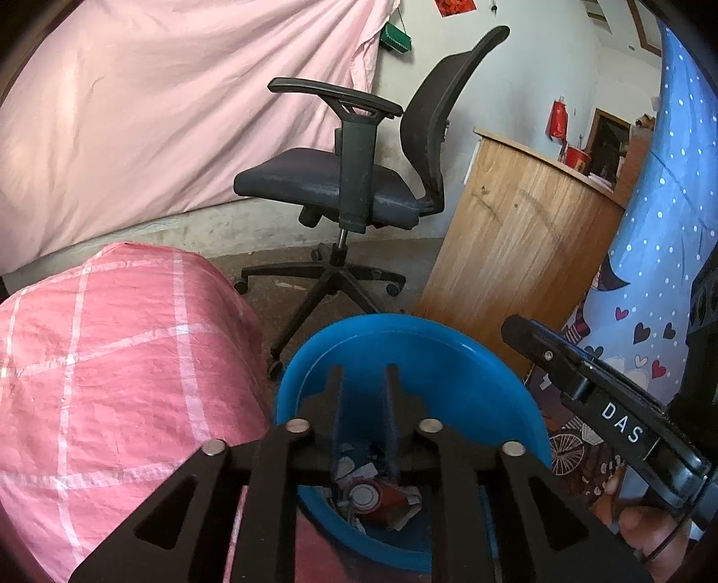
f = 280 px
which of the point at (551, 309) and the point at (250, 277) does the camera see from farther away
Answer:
the point at (250, 277)
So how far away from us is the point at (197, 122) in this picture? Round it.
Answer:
26 inches
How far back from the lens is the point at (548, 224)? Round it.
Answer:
17 inches
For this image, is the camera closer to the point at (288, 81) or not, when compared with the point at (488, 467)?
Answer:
no
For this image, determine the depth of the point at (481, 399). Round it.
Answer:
12 inches
